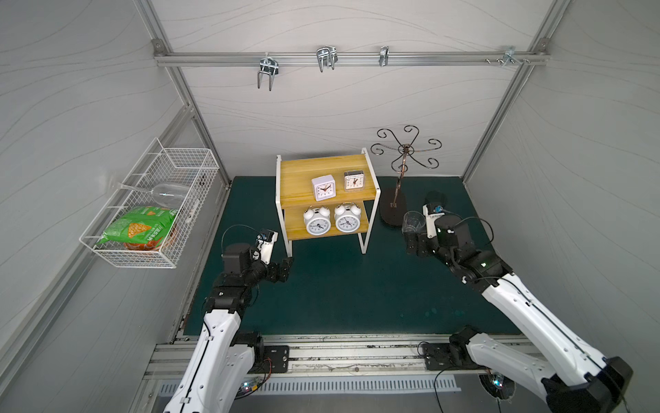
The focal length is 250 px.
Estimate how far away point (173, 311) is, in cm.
82.8
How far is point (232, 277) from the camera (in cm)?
59.1
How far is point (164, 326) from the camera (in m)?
0.80
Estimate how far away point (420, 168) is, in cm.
83.1
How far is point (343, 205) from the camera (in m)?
0.80
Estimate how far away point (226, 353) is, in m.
0.50
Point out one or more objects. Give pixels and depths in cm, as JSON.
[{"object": "copper wire cup stand", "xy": [393, 200], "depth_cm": 109.2}]
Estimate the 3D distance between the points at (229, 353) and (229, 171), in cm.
84.3
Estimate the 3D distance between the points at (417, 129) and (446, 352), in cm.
74.7
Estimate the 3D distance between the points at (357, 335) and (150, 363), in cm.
62.1
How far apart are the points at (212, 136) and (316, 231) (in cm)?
64.5
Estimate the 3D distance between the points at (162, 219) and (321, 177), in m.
0.40
